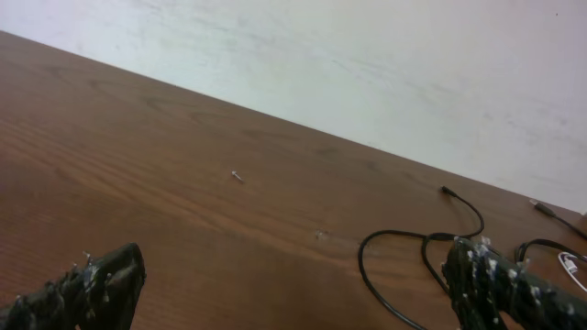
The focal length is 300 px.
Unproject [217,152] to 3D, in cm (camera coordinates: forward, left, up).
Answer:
(45.4, 11.1, 1.7)

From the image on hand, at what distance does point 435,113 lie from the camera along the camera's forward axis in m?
0.569

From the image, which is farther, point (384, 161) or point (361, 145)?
point (361, 145)

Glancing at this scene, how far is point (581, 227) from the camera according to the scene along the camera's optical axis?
53.7cm

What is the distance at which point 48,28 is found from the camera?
2.069ft

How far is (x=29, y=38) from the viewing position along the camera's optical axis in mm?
649

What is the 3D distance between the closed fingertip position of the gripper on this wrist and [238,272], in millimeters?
209

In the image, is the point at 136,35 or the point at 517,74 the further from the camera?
the point at 136,35

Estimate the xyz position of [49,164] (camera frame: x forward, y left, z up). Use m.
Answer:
(0.344, 0.281, -0.001)

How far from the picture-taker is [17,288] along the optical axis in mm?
225

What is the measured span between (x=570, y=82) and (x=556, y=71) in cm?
3.3

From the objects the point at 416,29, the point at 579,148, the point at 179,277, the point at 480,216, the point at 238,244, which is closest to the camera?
the point at 179,277

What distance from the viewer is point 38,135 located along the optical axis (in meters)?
0.384

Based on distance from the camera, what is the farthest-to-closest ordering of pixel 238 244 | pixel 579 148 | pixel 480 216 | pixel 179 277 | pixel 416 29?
pixel 579 148, pixel 416 29, pixel 480 216, pixel 238 244, pixel 179 277

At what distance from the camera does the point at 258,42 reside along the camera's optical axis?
0.568 m

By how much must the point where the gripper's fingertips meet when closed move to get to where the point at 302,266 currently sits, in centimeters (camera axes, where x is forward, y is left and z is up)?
(21.6, -1.2, -7.3)

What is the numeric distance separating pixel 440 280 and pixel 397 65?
376 mm

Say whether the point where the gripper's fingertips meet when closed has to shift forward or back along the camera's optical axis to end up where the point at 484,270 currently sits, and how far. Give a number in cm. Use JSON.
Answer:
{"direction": "back", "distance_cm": 1.8}

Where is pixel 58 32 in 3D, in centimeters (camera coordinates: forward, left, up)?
(63.0, 49.7, 28.0)

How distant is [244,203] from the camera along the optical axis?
36.9cm

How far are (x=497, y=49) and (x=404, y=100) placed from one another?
0.167 meters

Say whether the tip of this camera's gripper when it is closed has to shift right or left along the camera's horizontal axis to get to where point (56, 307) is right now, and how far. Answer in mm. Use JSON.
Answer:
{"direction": "left", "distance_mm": 48}

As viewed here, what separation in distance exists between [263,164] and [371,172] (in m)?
0.192

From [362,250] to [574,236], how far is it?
1.411 feet

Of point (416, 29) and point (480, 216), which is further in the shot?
point (416, 29)

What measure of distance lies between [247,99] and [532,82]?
1.726 ft

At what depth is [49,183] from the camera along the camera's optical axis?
12.58 inches
